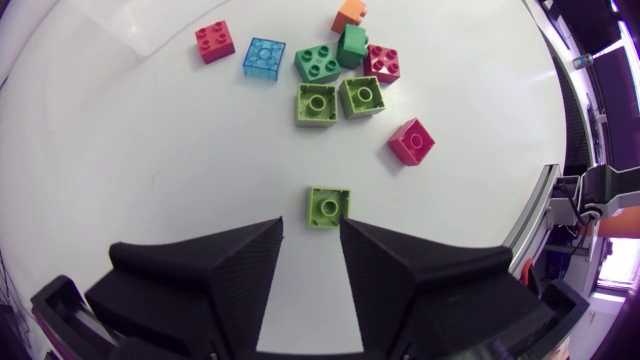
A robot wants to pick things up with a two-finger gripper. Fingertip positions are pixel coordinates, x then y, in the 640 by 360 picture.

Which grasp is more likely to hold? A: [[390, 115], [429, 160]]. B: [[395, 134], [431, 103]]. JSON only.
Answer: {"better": "A", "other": "finger_hits_object"}

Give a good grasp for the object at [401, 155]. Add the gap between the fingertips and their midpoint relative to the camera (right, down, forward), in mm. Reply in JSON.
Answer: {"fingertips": [[385, 162], [426, 127]], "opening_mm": 63, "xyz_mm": [94, -19, 205]}

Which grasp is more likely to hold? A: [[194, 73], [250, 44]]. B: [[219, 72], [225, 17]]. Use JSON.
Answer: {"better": "B", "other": "blocked"}

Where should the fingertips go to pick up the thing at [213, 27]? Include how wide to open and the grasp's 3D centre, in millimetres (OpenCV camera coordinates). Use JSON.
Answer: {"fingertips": [[190, 55], [241, 34]], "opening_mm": 54, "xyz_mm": [-92, -115, 185]}

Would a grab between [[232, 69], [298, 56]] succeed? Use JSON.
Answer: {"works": false, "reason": "blocked"}

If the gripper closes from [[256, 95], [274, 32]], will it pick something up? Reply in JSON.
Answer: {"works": true}

